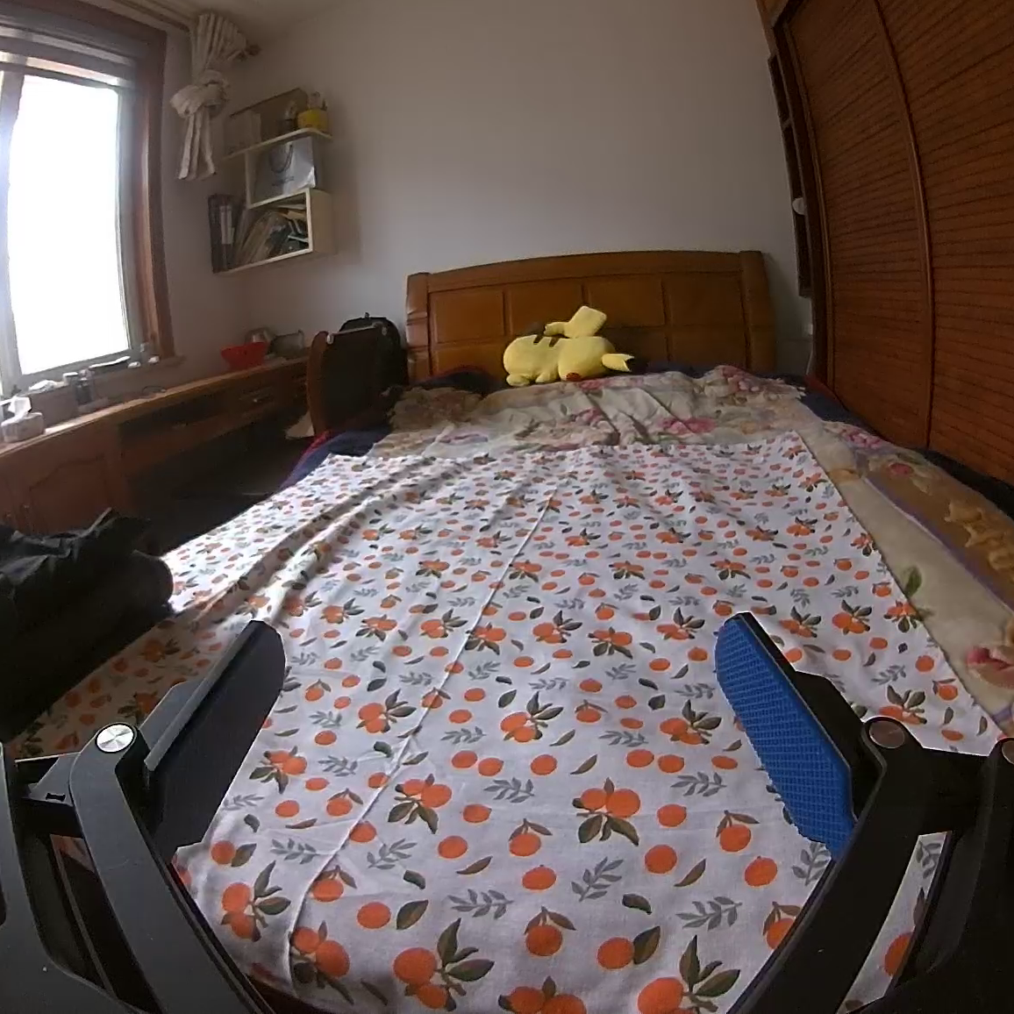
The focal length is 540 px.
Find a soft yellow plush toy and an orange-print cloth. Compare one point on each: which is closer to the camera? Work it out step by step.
Soft yellow plush toy: pixel (572, 350), depth ≈ 190.3 cm
Orange-print cloth: pixel (499, 789), depth ≈ 35.9 cm
Comparison: 35.9 < 190.3
Closer: orange-print cloth
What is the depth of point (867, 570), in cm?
55.8
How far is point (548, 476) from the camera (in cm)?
113.4
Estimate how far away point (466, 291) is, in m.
2.145
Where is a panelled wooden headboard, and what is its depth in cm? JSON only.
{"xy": [694, 307], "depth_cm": 195.6}
